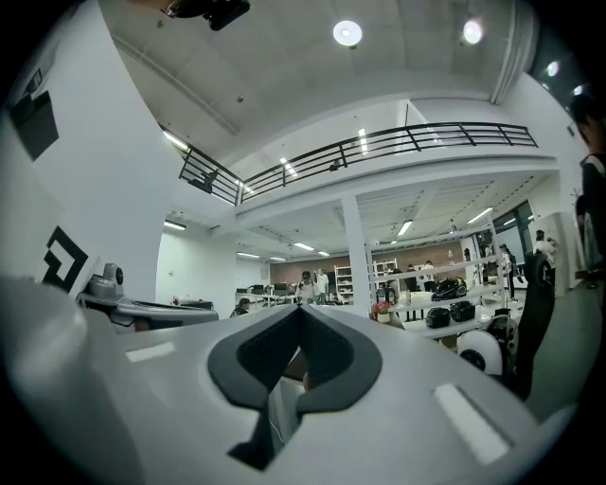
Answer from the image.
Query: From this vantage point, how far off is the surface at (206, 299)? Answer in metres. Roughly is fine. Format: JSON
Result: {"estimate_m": 3.08}
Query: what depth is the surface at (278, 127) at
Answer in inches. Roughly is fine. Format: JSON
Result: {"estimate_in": 121}
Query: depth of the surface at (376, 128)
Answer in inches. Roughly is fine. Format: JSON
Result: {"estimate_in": 145}
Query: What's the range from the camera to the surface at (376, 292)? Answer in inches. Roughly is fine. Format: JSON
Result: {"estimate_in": 65}
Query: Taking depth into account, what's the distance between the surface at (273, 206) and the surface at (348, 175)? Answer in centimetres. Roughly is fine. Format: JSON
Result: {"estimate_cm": 136}
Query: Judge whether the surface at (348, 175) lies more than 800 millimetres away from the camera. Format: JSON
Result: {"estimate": true}
